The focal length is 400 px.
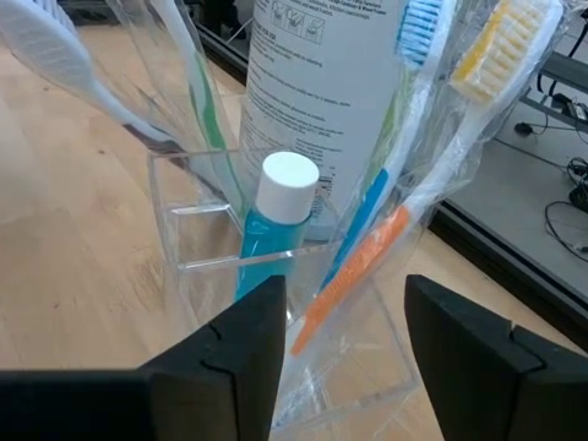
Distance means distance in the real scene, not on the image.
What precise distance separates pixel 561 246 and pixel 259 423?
78.84 inches

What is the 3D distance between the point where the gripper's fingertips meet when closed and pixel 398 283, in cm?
15.0

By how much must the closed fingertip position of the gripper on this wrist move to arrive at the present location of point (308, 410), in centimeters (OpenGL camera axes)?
(-0.8, -6.8, -7.1)

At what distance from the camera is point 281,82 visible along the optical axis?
0.20m

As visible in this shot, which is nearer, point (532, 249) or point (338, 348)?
point (338, 348)

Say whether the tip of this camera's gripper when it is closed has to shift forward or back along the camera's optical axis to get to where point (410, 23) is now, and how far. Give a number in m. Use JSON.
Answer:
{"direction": "forward", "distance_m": 0.024}

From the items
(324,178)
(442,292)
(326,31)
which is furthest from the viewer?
(324,178)

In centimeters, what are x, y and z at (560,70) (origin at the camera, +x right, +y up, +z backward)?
(140.6, 79.2, -202.1)

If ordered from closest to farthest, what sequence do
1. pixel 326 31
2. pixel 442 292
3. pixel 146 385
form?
1. pixel 146 385
2. pixel 442 292
3. pixel 326 31

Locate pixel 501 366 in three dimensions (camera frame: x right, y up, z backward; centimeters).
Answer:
(3.3, -2.3, -6.1)

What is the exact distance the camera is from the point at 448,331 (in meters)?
0.08

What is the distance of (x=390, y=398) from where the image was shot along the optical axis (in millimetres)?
184

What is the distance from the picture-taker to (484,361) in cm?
6.6

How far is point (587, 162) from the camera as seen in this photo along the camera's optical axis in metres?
2.32

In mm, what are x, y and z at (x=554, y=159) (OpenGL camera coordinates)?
(1575, 367, -2322)

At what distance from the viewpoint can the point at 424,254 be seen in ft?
0.89

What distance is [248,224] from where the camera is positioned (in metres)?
0.16

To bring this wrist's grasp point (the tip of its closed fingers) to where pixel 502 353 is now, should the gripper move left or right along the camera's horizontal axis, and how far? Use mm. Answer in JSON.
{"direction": "right", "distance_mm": 19}

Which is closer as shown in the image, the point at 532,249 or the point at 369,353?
the point at 369,353

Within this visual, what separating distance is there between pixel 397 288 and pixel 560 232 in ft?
6.28

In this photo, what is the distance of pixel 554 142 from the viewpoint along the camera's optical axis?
2508 mm

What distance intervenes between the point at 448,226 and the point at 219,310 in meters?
0.17

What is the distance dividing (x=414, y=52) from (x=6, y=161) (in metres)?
0.28

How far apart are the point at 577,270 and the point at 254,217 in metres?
1.87

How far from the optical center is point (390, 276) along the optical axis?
251mm

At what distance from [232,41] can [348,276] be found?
424mm

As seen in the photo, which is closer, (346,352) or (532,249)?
(346,352)
